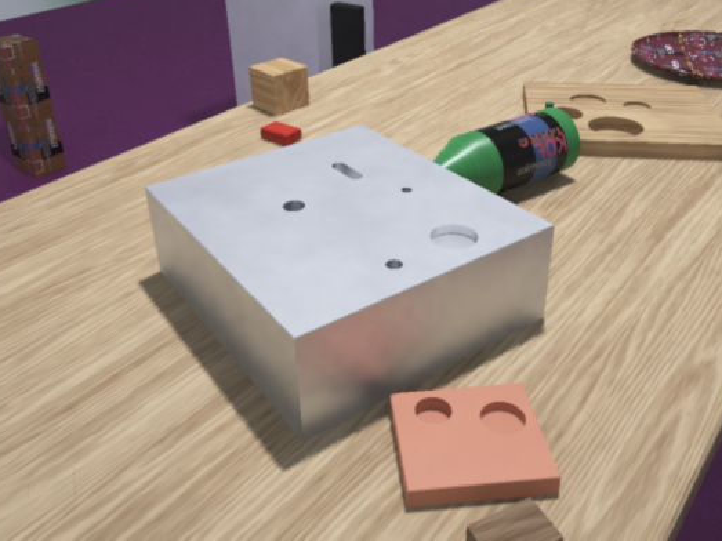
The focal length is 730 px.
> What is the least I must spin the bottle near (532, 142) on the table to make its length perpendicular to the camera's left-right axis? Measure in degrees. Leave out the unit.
58
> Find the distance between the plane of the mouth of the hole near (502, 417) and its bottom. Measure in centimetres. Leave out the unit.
0.5
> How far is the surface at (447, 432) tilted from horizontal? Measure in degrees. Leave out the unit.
0
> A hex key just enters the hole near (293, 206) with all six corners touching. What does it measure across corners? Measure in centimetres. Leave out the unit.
1.4
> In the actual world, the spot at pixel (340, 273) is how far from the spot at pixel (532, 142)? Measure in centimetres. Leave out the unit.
25.8
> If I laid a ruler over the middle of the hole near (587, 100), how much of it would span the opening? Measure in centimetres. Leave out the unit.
3.5
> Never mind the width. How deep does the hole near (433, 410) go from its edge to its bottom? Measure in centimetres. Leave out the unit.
0.7
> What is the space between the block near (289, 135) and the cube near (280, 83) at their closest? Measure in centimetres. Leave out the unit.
4.2
